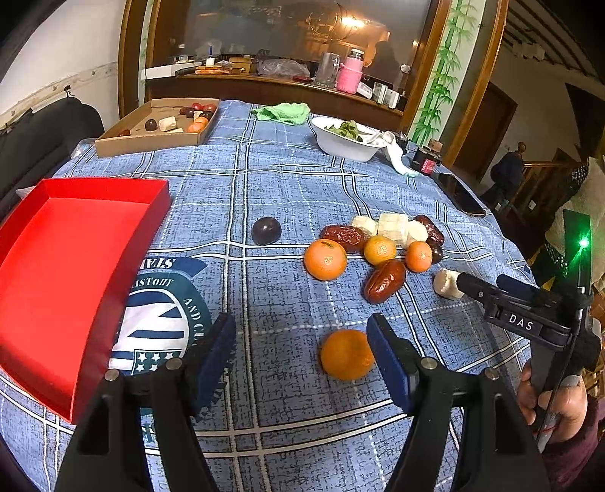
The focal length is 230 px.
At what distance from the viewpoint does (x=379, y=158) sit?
1.507 ft

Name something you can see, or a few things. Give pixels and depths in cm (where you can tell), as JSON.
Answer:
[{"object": "lone orange", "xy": [346, 354], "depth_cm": 13.4}, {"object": "cardboard box", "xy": [151, 139], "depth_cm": 27.8}, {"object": "empty red tray", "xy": [56, 265]}, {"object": "dark plum", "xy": [266, 230], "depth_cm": 20.8}]

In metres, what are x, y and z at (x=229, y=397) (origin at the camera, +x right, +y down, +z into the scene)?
(-0.045, 0.089, 0.121)

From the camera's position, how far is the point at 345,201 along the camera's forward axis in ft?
0.96

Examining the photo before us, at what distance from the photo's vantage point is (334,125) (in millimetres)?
423

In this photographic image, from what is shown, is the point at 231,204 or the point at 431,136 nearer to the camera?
the point at 231,204

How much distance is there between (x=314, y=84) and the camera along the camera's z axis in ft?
2.43

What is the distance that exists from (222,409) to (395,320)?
0.510 feet

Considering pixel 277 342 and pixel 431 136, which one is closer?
pixel 277 342

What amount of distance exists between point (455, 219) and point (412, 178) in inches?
5.39

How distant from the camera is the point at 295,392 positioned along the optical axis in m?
0.13

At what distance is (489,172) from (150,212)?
204.41 inches

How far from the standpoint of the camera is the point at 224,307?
166mm

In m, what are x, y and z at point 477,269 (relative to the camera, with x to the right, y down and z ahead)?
(0.258, 0.021, 0.270)

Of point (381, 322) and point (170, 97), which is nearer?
point (381, 322)

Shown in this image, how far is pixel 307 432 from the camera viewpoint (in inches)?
4.49

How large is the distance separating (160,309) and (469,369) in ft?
0.90

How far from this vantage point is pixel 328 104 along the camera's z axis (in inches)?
28.74
